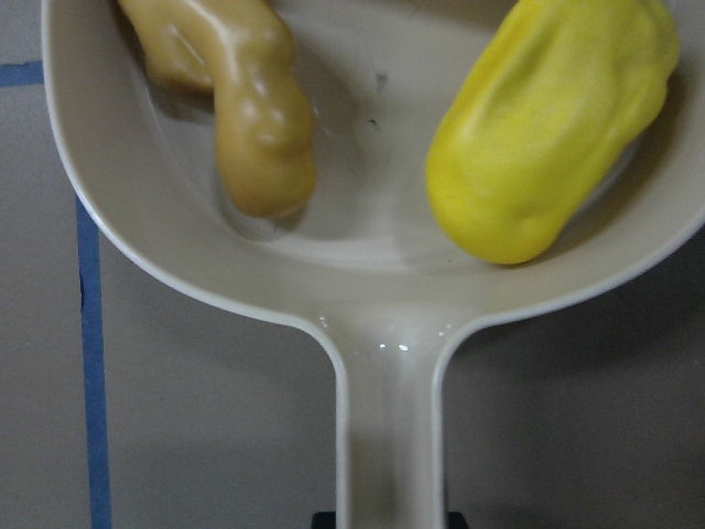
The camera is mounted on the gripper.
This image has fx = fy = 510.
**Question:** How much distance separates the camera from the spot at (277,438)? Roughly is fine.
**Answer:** Approximately 22 centimeters.

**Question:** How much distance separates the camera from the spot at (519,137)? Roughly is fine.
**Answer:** Approximately 15 centimeters.

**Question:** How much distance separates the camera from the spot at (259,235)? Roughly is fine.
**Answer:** Approximately 20 centimeters.

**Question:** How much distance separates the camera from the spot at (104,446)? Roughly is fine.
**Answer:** Approximately 23 centimeters.

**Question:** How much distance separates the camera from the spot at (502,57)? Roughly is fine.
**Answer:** Approximately 15 centimeters.

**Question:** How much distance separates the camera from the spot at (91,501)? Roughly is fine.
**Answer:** Approximately 23 centimeters.

